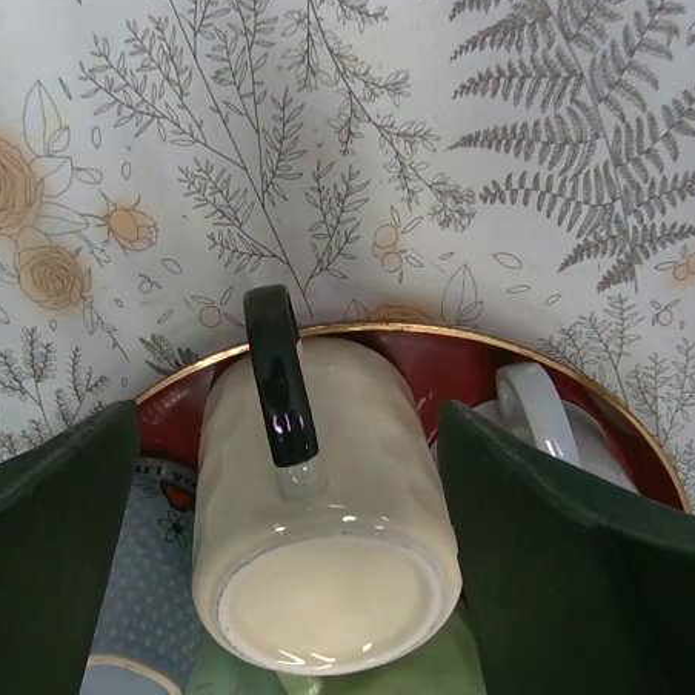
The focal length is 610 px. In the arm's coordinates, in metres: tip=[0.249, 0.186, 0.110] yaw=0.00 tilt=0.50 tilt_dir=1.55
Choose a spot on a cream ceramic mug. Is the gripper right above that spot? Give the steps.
Cream ceramic mug: pixel (326, 575)
Spot straight below the gripper: (285, 375)
Gap right in the picture ≈ 0.011 m
Gap up in the picture ≈ -0.055 m
Picture right, in the arm's axes = (cos(yaw), sin(yaw)) = (cos(0.00), sin(0.00)) = (1.000, 0.000)
Picture up, in the arm's axes = (-sin(yaw), cos(yaw)) = (0.000, 1.000)
Move = gap right × picture right + gap up × picture up = 0.011 × (1.000, 0.000) + (-0.055) × (0.000, 1.000) = (0.011, -0.055) m
Goal = tip + move = (0.249, 0.186) + (0.011, -0.055) = (0.260, 0.131) m
Length of the move = √(0.011² + (-0.055)²) = 0.056 m
Lined up (within 0.02 m)? 0.056 ≥ 0.02, so no
